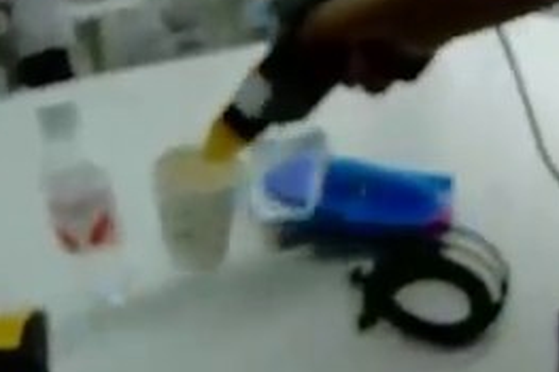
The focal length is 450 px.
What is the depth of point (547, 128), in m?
0.645
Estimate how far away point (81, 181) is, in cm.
29.7
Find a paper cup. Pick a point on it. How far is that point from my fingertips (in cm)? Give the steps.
Where the fingertips would meet: at (288, 301), depth ≈ 12.4 cm
Paper cup: at (192, 186), depth ≈ 32.4 cm
Forward = object depth − fingertip depth = 32.4 − 12.4 = 20.0 cm
Right of the fingertips ≈ -7.4 cm
Down from the fingertips ≈ -0.7 cm
Straight-line distance = √(forward² + right² + down²) = √(20.0² + (-7.4)² + (-0.7)²) = 21.3 cm
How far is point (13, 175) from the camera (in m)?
0.568
